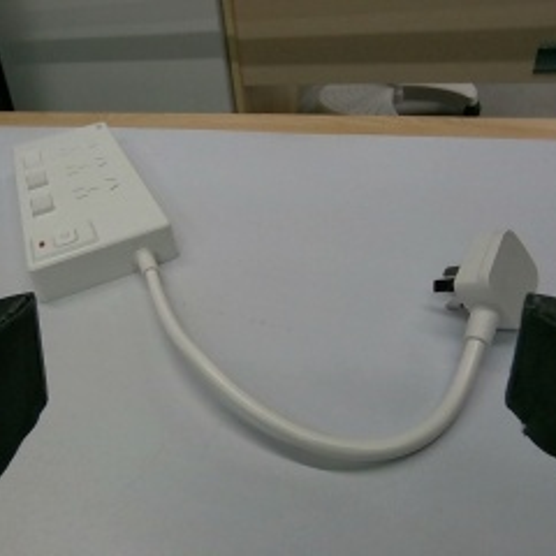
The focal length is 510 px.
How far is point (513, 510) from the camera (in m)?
0.17
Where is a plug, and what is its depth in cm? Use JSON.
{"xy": [494, 279], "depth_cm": 21.2}
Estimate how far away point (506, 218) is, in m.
0.30
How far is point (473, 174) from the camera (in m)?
0.34
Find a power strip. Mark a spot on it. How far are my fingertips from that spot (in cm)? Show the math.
Where the fingertips would meet: pixel (268, 307), depth ≈ 11.2 cm
Power strip: pixel (93, 218), depth ≈ 31.6 cm
Forward = object depth - fingertip depth = 31.6 - 11.2 = 20.4 cm
Right of the fingertips ≈ -9.3 cm
Down from the fingertips ≈ -4.3 cm
Straight-line distance = √(forward² + right² + down²) = √(20.4² + (-9.3)² + (-4.3)²) = 22.8 cm
